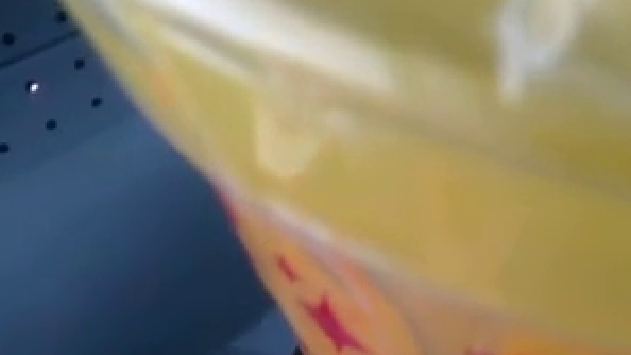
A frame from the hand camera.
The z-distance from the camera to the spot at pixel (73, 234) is 33.9 cm.
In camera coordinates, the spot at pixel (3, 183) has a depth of 36.3 cm.
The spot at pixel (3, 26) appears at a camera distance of 33.5 cm.
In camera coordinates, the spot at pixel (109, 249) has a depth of 33.2 cm.
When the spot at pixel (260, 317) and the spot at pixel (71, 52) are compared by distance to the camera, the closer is the spot at pixel (260, 317).
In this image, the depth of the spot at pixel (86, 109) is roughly 37.6 cm.
